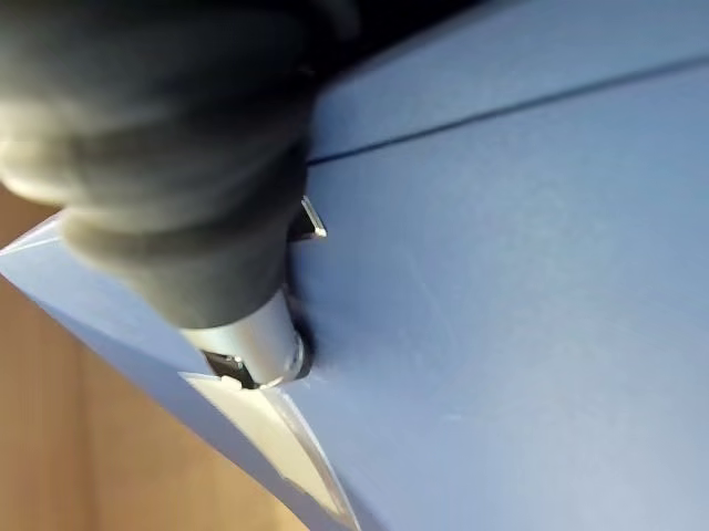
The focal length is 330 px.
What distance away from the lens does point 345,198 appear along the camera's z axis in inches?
3.26

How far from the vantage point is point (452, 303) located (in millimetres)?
80

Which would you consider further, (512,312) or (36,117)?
(512,312)

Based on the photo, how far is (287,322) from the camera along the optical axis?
105mm

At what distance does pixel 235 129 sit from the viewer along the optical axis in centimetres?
6.3

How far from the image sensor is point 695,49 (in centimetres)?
4.2

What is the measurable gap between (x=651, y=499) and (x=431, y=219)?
0.150 m

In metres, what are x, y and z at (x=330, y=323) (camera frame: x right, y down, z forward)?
(-0.004, 0.015, 0.108)

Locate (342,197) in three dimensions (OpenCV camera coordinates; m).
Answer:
(0.000, -0.020, 0.083)

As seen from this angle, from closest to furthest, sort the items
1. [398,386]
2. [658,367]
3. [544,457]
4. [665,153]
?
[665,153]
[658,367]
[398,386]
[544,457]

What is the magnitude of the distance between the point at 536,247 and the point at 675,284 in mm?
24

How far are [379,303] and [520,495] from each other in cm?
12.6

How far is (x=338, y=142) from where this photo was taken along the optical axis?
0.079 meters

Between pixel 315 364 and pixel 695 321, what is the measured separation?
0.102 m

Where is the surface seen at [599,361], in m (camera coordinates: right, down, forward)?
(0.060, 0.019, 0.078)

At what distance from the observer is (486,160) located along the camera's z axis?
63 mm

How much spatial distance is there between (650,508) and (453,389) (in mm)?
105

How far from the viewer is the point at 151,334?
14.9 cm

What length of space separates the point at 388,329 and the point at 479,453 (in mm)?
87

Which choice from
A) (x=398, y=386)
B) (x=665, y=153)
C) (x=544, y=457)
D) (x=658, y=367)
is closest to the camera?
(x=665, y=153)

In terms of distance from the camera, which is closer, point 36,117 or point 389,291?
point 36,117

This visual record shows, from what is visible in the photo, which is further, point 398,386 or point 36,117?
point 398,386

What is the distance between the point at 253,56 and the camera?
62 millimetres
